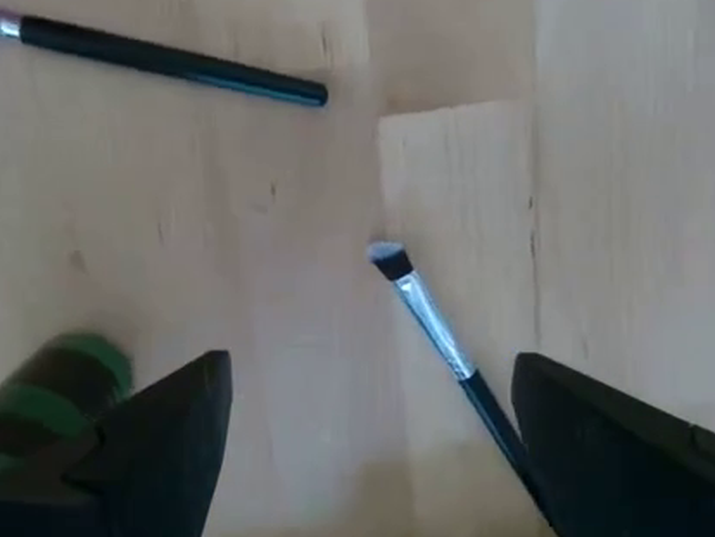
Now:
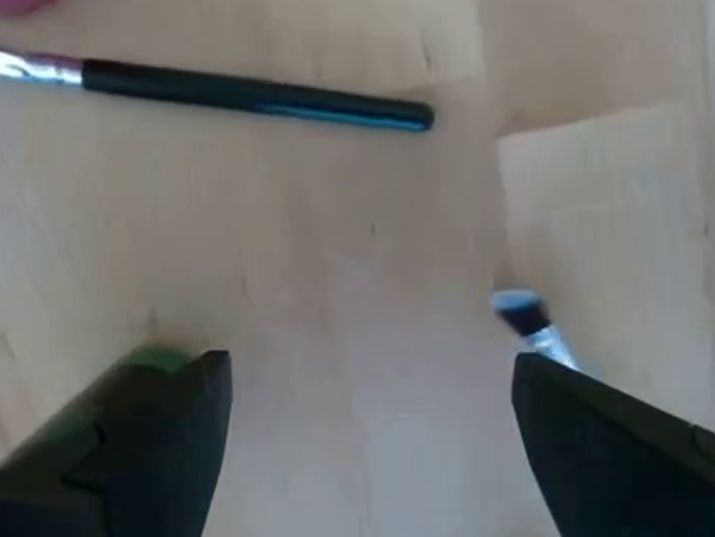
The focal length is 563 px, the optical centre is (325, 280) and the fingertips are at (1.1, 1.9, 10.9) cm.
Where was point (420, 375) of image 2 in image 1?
[308, 311]
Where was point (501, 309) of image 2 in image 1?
[375, 259]
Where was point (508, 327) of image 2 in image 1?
[379, 272]
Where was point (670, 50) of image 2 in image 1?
[512, 56]
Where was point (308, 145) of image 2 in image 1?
[224, 112]
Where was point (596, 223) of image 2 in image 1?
[451, 192]
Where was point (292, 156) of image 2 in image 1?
[210, 119]
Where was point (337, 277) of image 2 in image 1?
[243, 226]
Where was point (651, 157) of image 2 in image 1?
[495, 142]
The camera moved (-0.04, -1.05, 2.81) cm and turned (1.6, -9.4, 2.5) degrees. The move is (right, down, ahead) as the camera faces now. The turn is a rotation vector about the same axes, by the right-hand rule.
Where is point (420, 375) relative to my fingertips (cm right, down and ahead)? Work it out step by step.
Same point in image 1: (308, 311)
Lens distortion: small
Corrected for the turn = (308, 311) rotated by (-1.6, 9.4, -2.5) degrees = (403, 326)
Shift in y = 326 − 375 = -49 px
Pixels from centre = 326 − 280 = 46 px
Depth = (focal length × move down − pixels from centre × move ahead) / shift = (563 × (-1.05) − 46 × 2.81) / (-49) = (-591.15 − 129.26) / (-49) = -720.41 / (-49) = 14.7 cm
Right of the camera = (x − centre x) × depth / focal length = (420 − 325) × 14.7 / 563 = 2.5 cm
Down from the camera = (y − centre y) × depth / focal length = (375 − 280) × 14.7 / 563 = 2.5 cm
Offset = (right, down, depth) − fingertips = (2.5, 2.5, 14.7) − (1.1, 1.9, 10.9) = (1.4, 0.6, 3.8) cm
Would the fingertips close on that exact spot? no
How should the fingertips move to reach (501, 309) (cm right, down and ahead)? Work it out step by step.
Same point in image 1: (375, 259)
Lens distortion: small
Corrected for the turn = (375, 259) rotated by (-1.6, 9.4, -2.5) degrees = (470, 270)
Shift in y = 270 − 309 = -39 px
Pixels from centre = 270 − 280 = -10 px
Depth = (focal length × move down − pixels from centre × move ahead) / shift = (563 × (-1.05) − (-10) × 2.81) / (-39) = (-591.15 − (-28.1)) / (-39) = -563.05 / (-39) = 14.4 cm
Right of the camera = (x − centre x) × depth / focal length = (501 − 325) × 14.4 / 563 = 4.5 cm
Down from the camera = (y − centre y) × depth / focal length = (309 − 280) × 14.4 / 563 = 0.7 cm
Offset = (right, down, depth) − fingertips = (4.5, 0.7, 14.4) − (1.1, 1.9, 10.9) = (3.4, -1.2, 3.5) cm
Would the fingertips close on that exact spot? no
